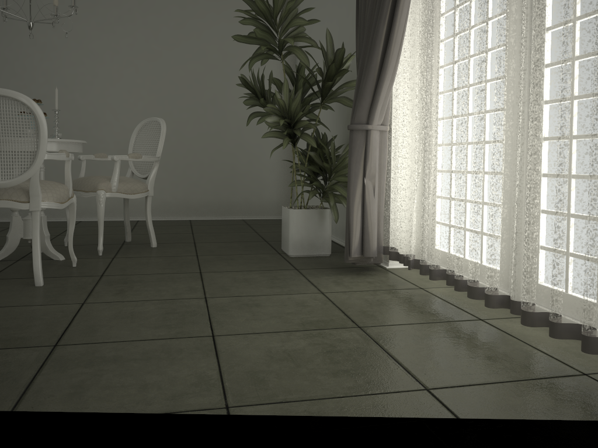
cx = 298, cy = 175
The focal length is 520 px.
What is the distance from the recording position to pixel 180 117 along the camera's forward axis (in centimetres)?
606

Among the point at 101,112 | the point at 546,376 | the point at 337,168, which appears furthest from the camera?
the point at 101,112

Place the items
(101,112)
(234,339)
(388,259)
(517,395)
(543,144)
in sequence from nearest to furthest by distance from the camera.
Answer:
(517,395) → (543,144) → (234,339) → (388,259) → (101,112)

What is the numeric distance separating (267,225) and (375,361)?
3914 millimetres

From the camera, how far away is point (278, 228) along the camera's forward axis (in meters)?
5.40

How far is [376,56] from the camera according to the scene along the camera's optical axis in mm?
2974

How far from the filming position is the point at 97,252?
388cm

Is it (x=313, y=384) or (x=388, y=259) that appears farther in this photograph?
(x=388, y=259)

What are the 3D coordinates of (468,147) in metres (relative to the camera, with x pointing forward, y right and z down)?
(2.41, 0.79, -0.13)

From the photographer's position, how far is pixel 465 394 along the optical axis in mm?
1571

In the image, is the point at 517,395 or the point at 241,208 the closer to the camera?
the point at 517,395

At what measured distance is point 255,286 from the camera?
9.52 ft

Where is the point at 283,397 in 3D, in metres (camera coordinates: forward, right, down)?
(1.53, -0.05, 0.66)

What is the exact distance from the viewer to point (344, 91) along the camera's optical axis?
3.77 meters

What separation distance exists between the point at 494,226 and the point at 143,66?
4.84m

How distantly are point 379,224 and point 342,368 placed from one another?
1650 millimetres

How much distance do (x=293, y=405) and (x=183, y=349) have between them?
589 mm

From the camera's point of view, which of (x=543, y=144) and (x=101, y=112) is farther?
(x=101, y=112)

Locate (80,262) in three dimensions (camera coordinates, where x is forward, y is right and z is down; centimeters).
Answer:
(348, -147, 59)

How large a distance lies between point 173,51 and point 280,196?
2.14 m

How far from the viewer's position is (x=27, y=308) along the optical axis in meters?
2.40

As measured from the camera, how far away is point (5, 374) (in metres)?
1.67

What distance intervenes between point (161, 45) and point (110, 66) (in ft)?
2.06
